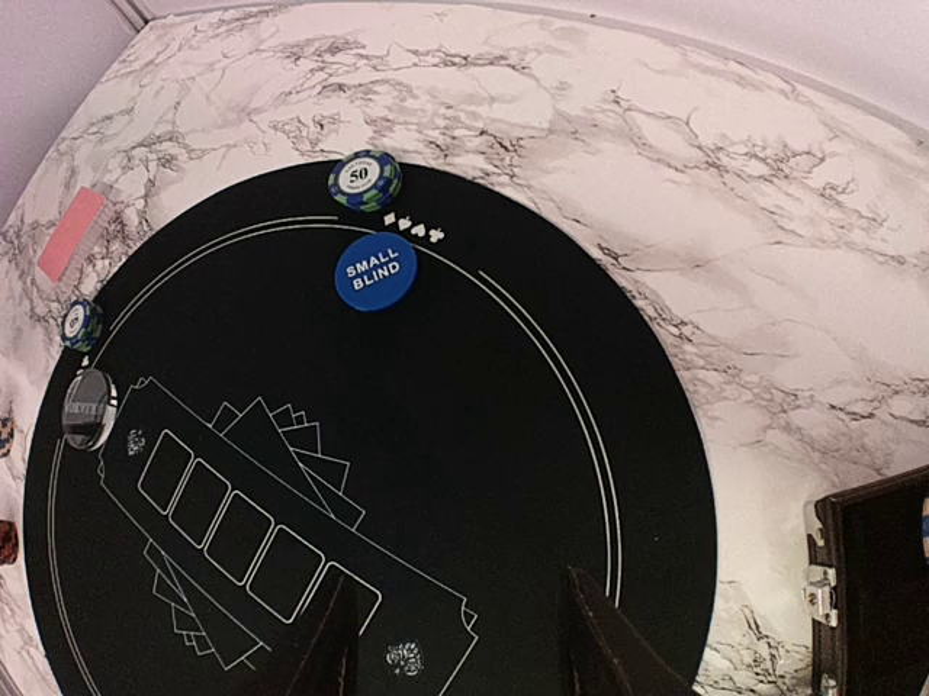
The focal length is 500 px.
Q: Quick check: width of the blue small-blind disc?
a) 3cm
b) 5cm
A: b
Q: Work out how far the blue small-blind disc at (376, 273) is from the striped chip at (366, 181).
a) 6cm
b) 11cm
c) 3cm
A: a
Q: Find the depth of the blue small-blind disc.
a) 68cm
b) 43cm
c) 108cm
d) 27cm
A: d
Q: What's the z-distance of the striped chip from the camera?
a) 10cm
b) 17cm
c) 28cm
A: c
